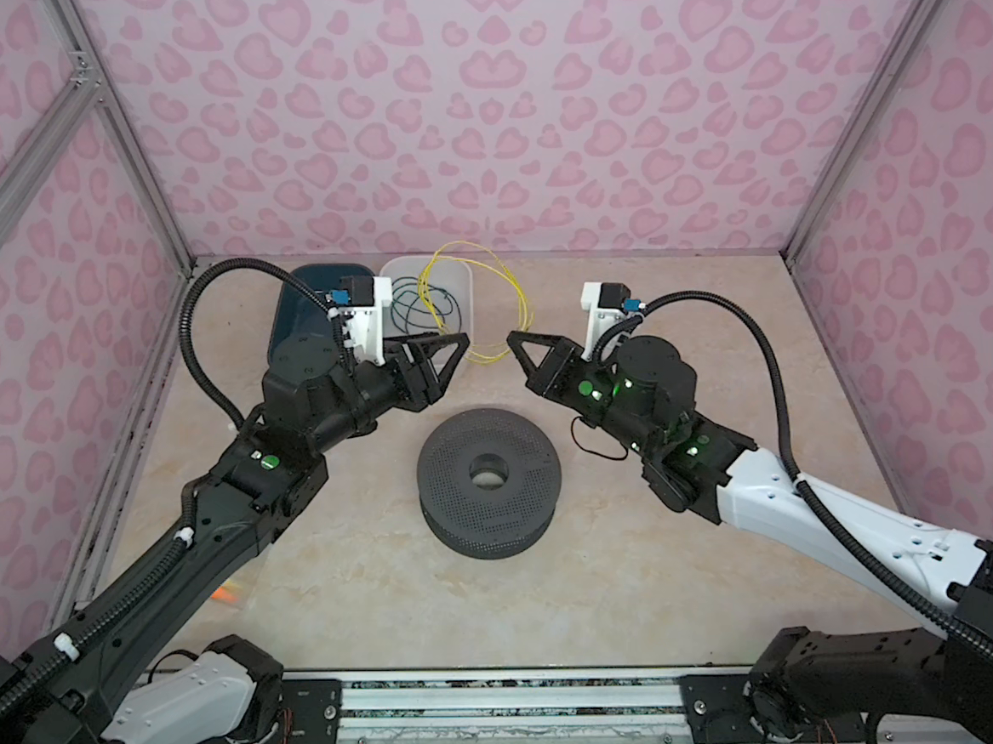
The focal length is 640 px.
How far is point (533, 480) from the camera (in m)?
0.866
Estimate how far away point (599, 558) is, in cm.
87.1
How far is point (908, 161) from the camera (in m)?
0.960
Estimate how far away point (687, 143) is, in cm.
107.8
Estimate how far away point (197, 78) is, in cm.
98.0
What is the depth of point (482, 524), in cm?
83.1
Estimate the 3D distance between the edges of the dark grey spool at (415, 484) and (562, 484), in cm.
20.1
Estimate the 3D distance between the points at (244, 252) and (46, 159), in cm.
45.5
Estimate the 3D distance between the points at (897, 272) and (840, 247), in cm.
14.7
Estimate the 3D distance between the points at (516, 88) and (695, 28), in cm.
27.4
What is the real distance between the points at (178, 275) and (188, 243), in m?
0.071
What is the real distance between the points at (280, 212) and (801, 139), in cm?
92.4
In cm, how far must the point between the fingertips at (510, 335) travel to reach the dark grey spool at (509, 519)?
25.6
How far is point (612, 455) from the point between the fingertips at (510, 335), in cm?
17.8
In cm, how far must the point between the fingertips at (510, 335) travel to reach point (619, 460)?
18.7
